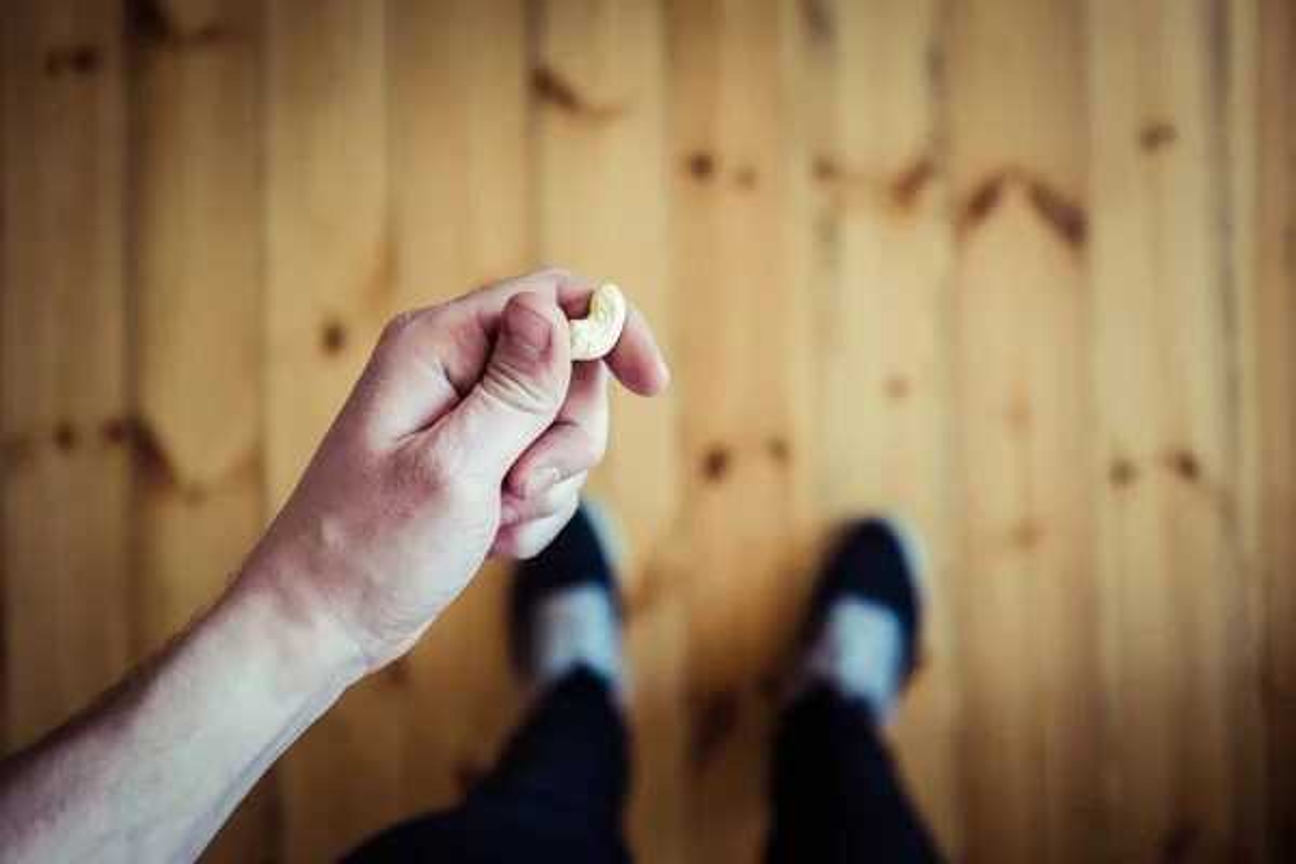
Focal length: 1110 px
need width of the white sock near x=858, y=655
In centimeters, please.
10.0 centimeters
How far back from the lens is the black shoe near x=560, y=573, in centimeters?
97.5 centimeters
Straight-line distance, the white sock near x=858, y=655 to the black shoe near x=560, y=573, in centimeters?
26.7 centimeters
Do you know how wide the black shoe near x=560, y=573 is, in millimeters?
86 millimeters
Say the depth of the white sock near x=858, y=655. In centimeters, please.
94.9 centimeters
